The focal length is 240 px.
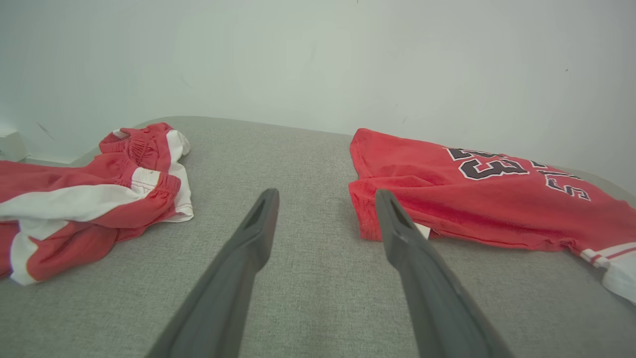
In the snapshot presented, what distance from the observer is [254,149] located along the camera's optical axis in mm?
366

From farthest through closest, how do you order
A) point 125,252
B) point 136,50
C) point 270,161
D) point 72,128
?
point 72,128, point 136,50, point 270,161, point 125,252

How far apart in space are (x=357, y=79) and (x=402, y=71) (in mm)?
111

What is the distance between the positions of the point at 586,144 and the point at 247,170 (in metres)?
0.993

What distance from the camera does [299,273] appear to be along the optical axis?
206 mm

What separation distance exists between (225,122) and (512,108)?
73.4cm

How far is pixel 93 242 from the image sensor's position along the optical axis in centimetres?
18.8

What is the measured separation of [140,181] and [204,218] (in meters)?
0.066

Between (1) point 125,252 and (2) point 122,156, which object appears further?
(2) point 122,156

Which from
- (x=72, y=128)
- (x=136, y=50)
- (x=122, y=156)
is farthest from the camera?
(x=72, y=128)

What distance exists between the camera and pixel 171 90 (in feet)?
2.049

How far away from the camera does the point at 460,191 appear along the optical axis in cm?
24.3

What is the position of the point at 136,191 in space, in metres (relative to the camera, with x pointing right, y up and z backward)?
(-0.162, -0.017, -0.215)

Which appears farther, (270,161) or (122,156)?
(270,161)

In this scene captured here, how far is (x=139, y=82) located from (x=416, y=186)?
2.338 feet

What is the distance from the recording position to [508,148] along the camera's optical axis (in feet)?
2.306

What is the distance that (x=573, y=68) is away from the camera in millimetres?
594

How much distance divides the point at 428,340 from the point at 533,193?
28.4cm

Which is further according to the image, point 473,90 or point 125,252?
point 473,90

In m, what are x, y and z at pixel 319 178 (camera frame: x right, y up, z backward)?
(0.002, -0.009, -0.314)

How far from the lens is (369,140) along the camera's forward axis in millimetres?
394

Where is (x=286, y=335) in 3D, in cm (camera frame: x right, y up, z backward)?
(-2.2, -11.7, -17.1)

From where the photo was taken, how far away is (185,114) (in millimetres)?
655
